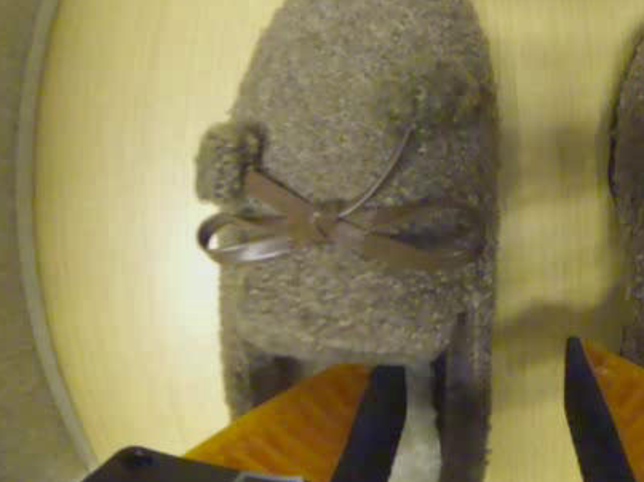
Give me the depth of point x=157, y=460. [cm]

Approx. 8.9 cm

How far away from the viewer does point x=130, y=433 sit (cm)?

Approx. 20.7 cm

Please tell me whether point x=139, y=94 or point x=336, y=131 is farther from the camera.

Point x=139, y=94

